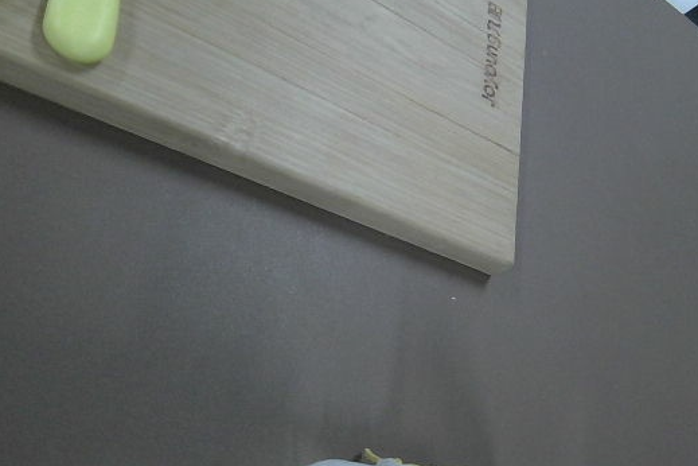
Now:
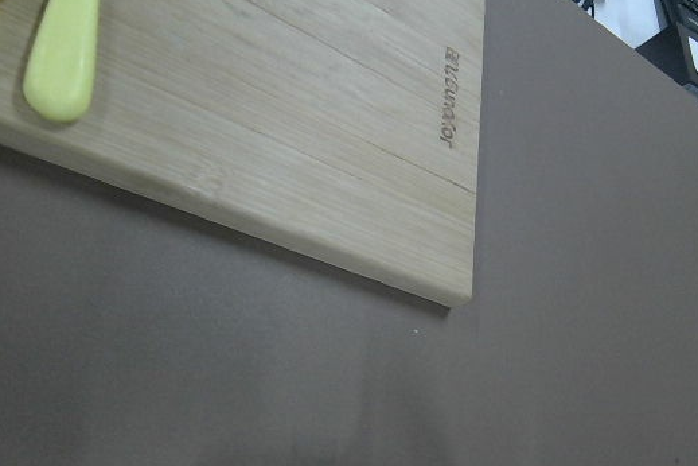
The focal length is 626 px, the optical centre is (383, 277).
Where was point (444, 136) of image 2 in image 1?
[486, 94]
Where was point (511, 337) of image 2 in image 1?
[553, 308]
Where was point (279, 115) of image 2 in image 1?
[312, 65]
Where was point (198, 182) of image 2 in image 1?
[227, 132]
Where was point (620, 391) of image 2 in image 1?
[667, 369]
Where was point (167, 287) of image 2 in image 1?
[194, 243]
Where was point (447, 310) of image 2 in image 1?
[487, 277]
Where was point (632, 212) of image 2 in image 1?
[681, 182]
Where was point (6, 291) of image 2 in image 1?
[25, 241]
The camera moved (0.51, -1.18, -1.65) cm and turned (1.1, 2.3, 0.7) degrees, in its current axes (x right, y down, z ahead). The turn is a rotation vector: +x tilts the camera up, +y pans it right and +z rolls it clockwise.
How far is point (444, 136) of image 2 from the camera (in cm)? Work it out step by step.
In image 1: (486, 94)
Lens distortion: small
Without the rotation = (486, 94) rotated by (-1.1, -2.3, -0.7) degrees = (458, 107)
Parallax in y = 107 - 136 = -29 px
Pixels from centre = 107 - 277 = -170 px
Depth = (focal length * move down - pixels from centre * move ahead) / parallax = (626 * (-1.18) - (-170) * (-1.65)) / (-29) = (-738.68 - 280.5) / (-29) = -1019.18 / (-29) = 35.1 cm
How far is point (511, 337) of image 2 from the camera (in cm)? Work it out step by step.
In image 1: (553, 308)
Lens distortion: small
Without the rotation = (553, 308) rotated by (-1.1, -2.3, -0.7) degrees = (527, 318)
Parallax in y = 318 - 337 = -19 px
Pixels from centre = 318 - 277 = 41 px
Depth = (focal length * move down - pixels from centre * move ahead) / parallax = (626 * (-1.18) - 41 * (-1.65)) / (-19) = (-738.68 - (-67.65)) / (-19) = -671.03 / (-19) = 35.3 cm
